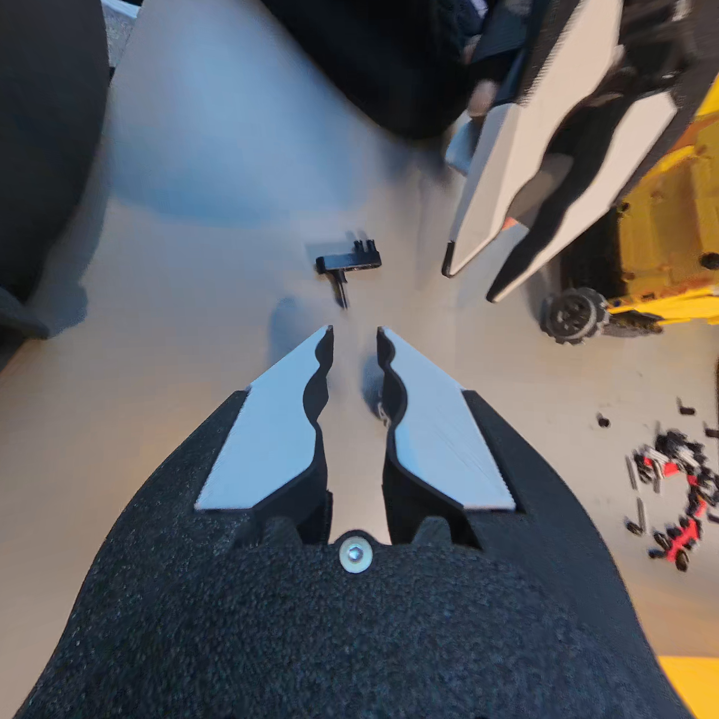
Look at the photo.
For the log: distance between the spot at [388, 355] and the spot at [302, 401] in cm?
~4.8 cm
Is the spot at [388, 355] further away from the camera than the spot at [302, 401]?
yes
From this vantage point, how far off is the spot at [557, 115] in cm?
~11.3 cm
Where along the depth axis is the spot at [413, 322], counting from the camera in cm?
~19.2 cm
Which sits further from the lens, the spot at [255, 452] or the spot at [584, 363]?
the spot at [584, 363]
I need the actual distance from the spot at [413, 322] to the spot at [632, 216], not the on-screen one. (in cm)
~16.2 cm
